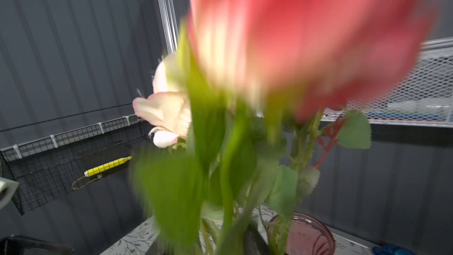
The gripper tips — how far from the vase? 29.7 cm.
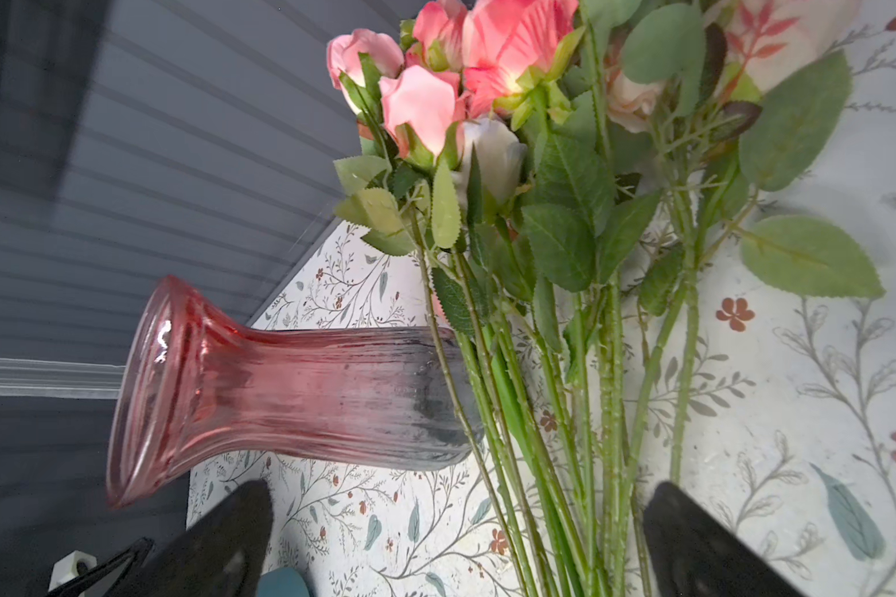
The gripper tips — how far from the pink rose at (519, 23)? 21.0 cm.
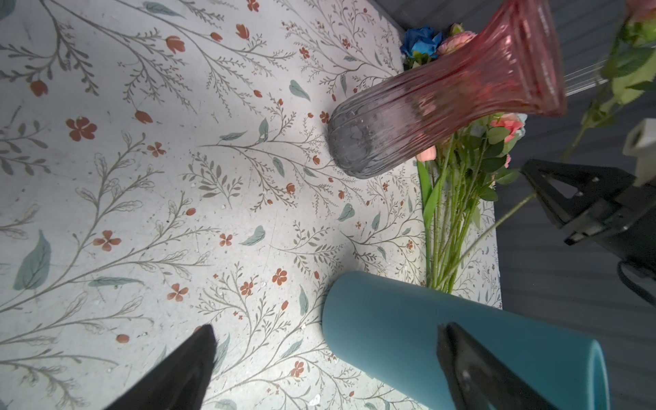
The gripper tips — how far from the blue vase? 13.4 cm.
